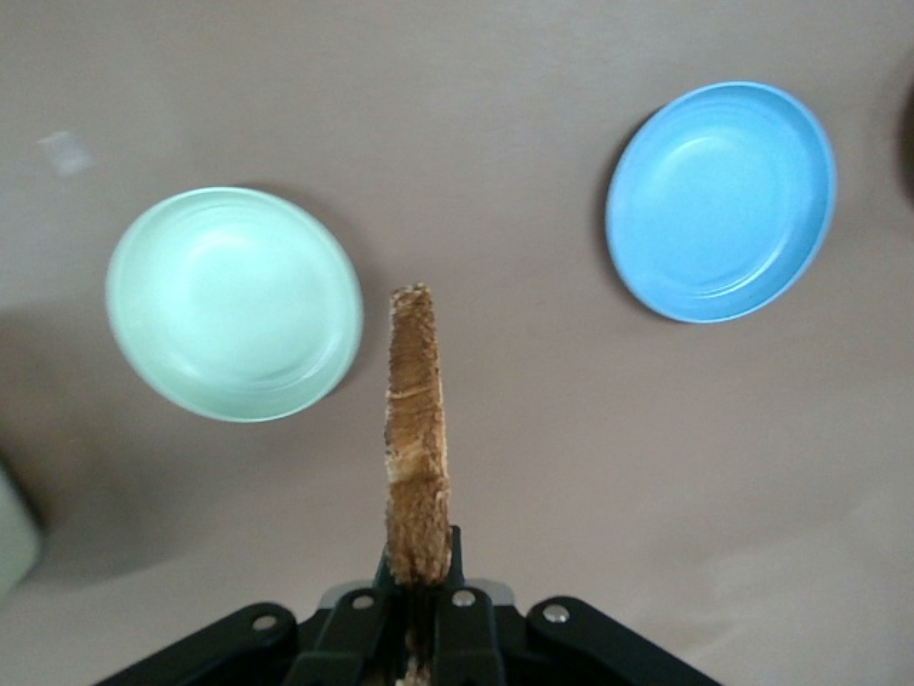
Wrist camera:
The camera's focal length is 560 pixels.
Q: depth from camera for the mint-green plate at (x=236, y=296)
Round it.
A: 47 centimetres
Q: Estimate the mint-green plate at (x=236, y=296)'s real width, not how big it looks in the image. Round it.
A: 20 centimetres
